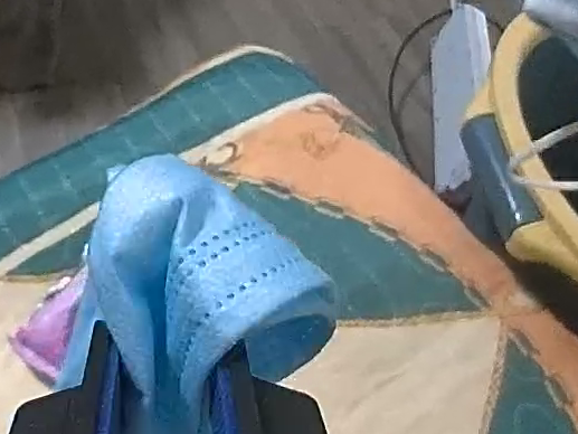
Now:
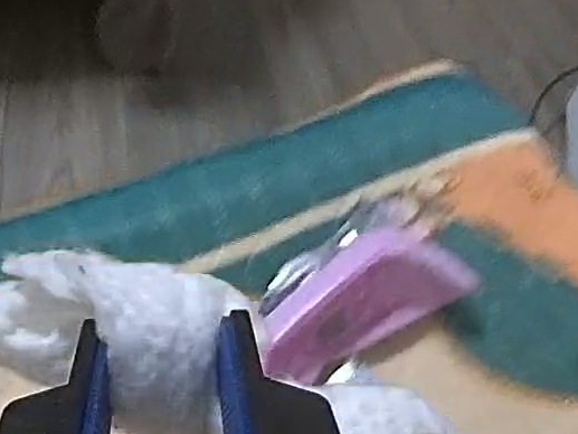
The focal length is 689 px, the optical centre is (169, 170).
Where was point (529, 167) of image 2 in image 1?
[312, 127]
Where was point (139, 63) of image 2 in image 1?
[27, 81]
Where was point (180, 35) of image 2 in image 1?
[63, 48]
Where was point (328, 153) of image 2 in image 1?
[129, 144]
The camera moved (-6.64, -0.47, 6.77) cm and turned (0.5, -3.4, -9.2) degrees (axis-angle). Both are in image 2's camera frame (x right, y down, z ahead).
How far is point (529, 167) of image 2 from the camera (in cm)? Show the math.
Same point in image 1: (312, 127)
Lens distortion: too large to triangulate
Estimated depth ≈ 29.2 cm
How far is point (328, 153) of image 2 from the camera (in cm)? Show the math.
Same point in image 1: (129, 144)
Lens distortion: small
Without the rotation = (129, 144) rotated by (-0.5, 3.4, 9.2) degrees = (174, 147)
Disparity in x = 174 - 328 = -154 px
Pixels from centre = 174 - 169 = 5 px
Depth = (focal length * move right - pixels from centre * move ahead) / disparity = (689 * (-6.64) - 5 * 6.77) / (-154) = (-4574.96 - 33.85) / (-154) = -4608.81 / (-154) = 29.9 cm
